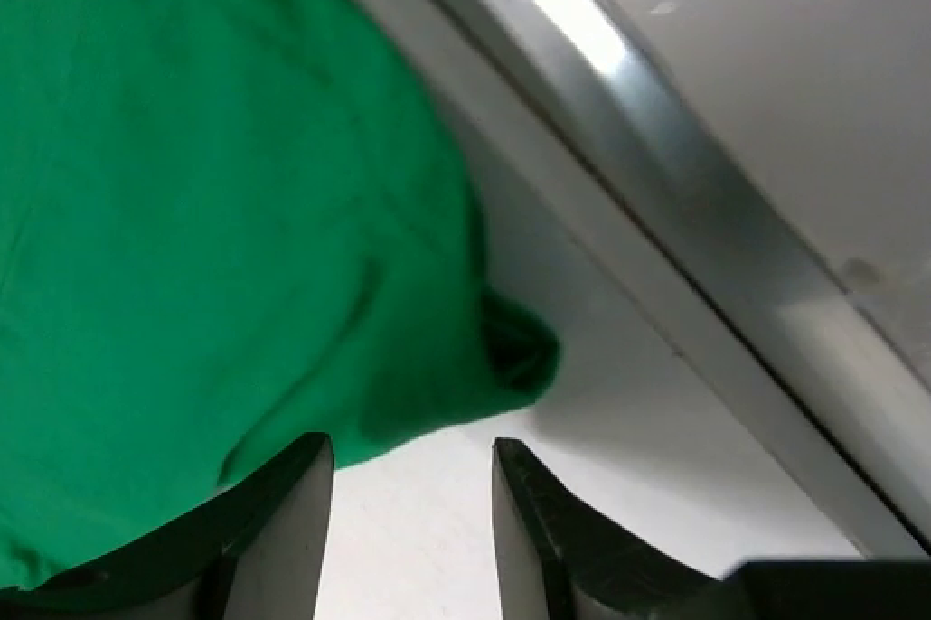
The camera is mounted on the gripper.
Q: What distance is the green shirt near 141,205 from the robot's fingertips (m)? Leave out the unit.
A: 0.09
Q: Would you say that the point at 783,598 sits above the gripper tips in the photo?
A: no
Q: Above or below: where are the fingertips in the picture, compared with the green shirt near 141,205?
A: below
